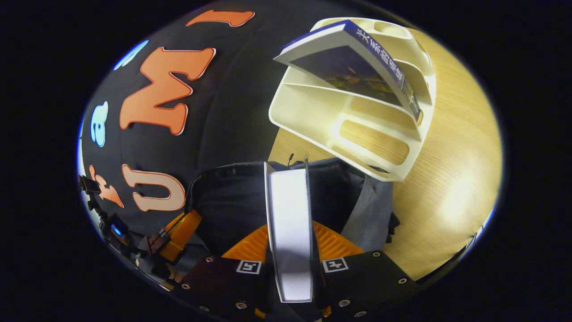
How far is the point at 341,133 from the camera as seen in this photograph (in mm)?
311

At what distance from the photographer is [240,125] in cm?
50.0

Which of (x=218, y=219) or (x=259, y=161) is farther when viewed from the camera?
(x=259, y=161)

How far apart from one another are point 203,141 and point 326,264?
52.8 cm

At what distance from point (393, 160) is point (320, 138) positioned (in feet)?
0.545

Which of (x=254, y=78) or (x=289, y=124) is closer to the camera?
(x=289, y=124)

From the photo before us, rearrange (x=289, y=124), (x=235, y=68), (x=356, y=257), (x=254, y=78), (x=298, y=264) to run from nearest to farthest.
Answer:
(x=356, y=257)
(x=298, y=264)
(x=289, y=124)
(x=235, y=68)
(x=254, y=78)

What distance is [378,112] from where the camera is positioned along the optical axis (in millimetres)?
230

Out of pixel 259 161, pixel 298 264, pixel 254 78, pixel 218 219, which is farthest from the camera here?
pixel 259 161

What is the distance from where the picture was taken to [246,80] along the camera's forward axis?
0.409 meters

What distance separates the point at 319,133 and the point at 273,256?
0.285 meters

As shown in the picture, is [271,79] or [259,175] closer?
[259,175]

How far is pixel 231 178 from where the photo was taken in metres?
0.210

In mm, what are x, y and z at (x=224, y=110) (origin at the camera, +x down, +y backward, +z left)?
(-214, -432, 219)

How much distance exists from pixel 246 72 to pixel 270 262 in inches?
21.96

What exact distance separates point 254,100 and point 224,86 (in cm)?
13.4

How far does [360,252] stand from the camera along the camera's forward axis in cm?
7.4

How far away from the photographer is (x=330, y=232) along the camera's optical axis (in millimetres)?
110

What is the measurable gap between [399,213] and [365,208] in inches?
4.12

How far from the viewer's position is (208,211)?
0.195 meters

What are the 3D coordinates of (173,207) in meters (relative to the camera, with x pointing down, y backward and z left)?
(0.224, -0.477, 0.525)

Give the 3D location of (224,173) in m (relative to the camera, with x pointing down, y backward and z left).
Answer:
(0.014, -0.202, 0.095)

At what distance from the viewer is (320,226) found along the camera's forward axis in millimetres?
122
